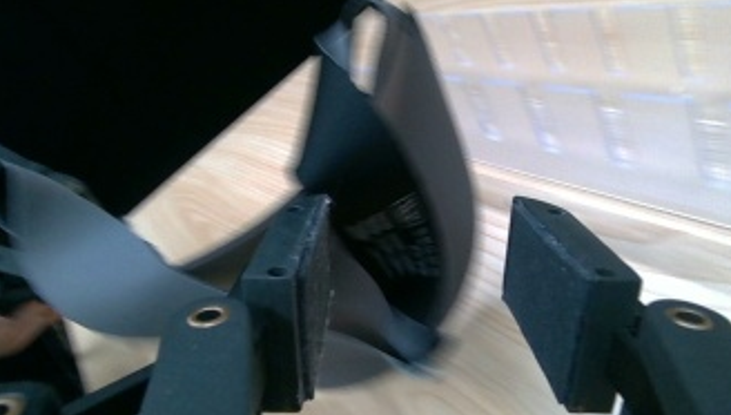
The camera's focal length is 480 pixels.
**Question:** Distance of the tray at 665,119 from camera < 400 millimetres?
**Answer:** yep

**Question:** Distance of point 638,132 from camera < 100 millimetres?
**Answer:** nope

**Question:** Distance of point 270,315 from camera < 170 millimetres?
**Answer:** yep

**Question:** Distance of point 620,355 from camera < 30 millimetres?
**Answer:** nope

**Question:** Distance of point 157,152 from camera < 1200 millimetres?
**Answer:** yep

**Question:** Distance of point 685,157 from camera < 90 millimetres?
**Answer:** nope

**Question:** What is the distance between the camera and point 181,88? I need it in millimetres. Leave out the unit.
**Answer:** 859

